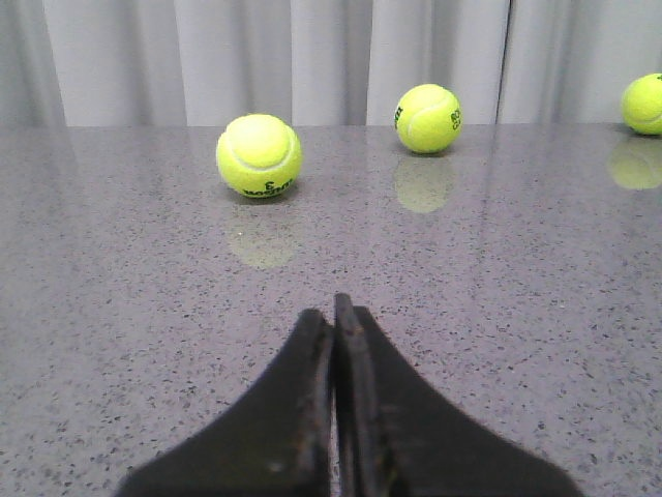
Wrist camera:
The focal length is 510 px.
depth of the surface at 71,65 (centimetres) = 62.1
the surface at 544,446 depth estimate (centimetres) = 18.9
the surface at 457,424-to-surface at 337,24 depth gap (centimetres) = 53.0
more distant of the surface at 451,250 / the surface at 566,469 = surface at 451,250
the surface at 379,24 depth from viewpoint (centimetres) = 59.6
